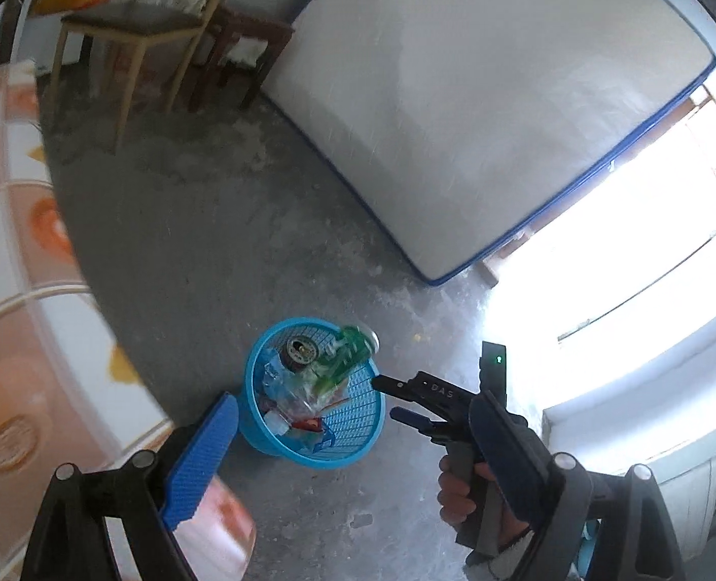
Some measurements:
Q: From this vantage point, how far off is the spot at (402, 554)? I need it in millimetres. Reply in plain English.
A: The spot at (402, 554) lies at roughly 563 mm from the camera.
Q: How far is the spot at (424, 94) from where the picture was taken? I need it in millimetres. Reply in plain English.
A: In camera coordinates, the spot at (424, 94) has a depth of 964 mm.
Q: Not the pixel distance, the real one: how far is the spot at (581, 289) from the spot at (402, 554)? I need it in millimetres. Reply in plain English.
A: As the crow flies, the spot at (581, 289) to the spot at (402, 554) is 2097 mm.
Q: Quick one: the spot at (309, 265) or the spot at (142, 326), which is farther out from the camera? Reply in plain English.
A: Ranking the spot at (142, 326) and the spot at (309, 265) by depth, the farther comes out as the spot at (309, 265).
Q: How far into the scene is the spot at (441, 291), counting from the camera? I need it in millimetres. Reply in plain English.
A: The camera depth at the spot at (441, 291) is 1285 mm.
